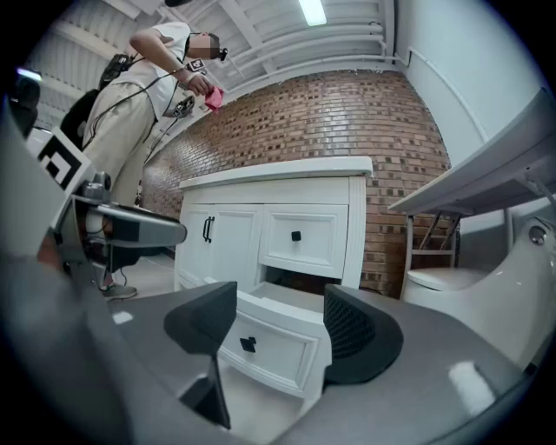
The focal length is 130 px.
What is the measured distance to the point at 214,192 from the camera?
621 millimetres

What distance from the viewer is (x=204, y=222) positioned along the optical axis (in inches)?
23.45

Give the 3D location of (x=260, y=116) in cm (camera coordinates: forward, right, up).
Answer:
(123.7, -21.2, 115.6)

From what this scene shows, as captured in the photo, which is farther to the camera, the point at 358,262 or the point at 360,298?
the point at 358,262

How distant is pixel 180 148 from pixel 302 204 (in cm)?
314.3

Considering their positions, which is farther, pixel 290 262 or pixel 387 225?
pixel 387 225

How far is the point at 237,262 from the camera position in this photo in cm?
50.0

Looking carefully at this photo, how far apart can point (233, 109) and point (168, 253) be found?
2.302 meters

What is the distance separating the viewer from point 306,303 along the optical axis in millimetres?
369

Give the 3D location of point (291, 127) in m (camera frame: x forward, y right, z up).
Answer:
(1.040, 0.111, 0.841)

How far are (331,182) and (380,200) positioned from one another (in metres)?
0.559

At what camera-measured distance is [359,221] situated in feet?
1.128

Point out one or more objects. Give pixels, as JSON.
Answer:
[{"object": "person", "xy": [143, 79]}, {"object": "drawer", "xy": [273, 342]}]

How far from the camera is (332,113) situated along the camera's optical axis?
2.907 ft

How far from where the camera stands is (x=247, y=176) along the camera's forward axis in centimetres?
49.0

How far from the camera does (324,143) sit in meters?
0.894

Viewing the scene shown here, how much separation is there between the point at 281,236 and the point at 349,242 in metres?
0.217

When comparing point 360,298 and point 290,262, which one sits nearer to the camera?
point 360,298
